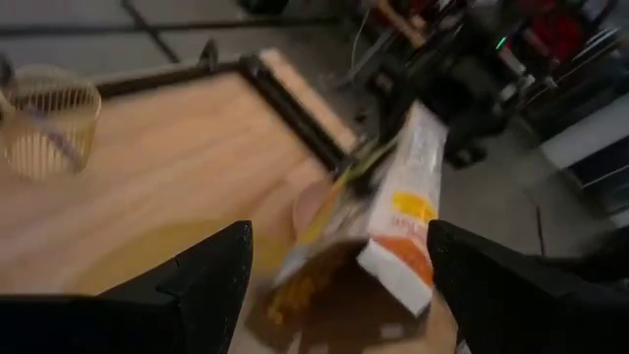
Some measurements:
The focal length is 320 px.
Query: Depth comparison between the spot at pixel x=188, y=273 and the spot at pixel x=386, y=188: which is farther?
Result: the spot at pixel x=386, y=188
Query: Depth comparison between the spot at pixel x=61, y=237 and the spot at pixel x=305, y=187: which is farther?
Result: the spot at pixel x=305, y=187
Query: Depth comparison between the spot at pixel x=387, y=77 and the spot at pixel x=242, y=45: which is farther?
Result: the spot at pixel x=242, y=45
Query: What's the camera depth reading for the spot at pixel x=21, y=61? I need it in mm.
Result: 1333 mm
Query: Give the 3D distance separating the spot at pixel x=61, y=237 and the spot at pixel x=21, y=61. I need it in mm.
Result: 1492 mm
